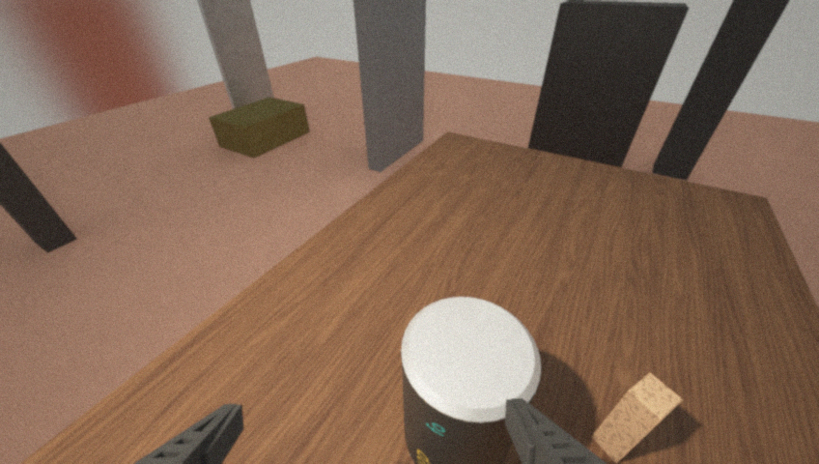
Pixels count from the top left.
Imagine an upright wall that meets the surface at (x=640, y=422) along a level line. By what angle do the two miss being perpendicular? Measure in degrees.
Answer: Approx. 90 degrees
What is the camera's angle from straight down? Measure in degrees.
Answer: Approx. 52 degrees
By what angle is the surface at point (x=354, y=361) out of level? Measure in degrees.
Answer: Approx. 0 degrees
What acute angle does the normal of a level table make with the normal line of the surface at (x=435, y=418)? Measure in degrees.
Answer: Approx. 90 degrees
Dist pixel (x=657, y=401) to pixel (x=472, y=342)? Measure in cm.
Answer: Approx. 12 centimeters
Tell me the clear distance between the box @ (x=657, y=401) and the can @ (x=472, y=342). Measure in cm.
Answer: Approx. 6 centimeters
